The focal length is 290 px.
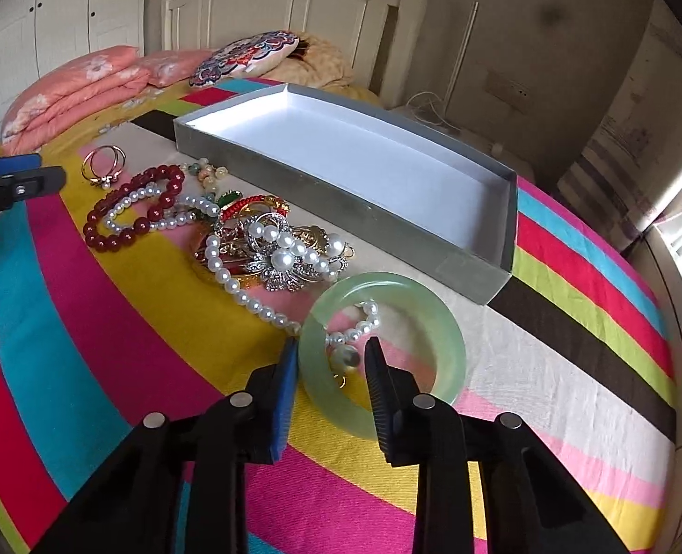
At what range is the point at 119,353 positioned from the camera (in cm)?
11.0

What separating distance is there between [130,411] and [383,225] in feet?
0.550

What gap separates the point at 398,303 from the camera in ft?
0.471

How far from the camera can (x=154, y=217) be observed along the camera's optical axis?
153mm

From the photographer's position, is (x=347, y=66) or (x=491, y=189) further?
(x=347, y=66)

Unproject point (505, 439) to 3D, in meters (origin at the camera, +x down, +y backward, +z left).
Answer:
(0.043, -0.059, -0.044)

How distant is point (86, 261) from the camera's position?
137 mm

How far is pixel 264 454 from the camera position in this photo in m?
0.063

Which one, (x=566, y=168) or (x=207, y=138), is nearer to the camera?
(x=207, y=138)

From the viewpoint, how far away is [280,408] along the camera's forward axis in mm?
74

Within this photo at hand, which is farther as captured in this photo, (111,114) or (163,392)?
(111,114)

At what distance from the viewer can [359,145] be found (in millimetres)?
265

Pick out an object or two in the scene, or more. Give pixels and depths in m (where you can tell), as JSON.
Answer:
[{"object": "striped cloth", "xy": [108, 323], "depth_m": 0.118}, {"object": "green bangle", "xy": [426, 306]}, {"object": "grey box", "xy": [328, 203], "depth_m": 0.178}]

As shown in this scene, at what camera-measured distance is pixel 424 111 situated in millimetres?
823

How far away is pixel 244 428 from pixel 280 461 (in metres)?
0.049

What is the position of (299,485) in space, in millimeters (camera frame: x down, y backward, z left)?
(85, -94, 16)

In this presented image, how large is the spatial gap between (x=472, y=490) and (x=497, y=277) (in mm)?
114

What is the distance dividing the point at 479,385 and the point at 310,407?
89 mm
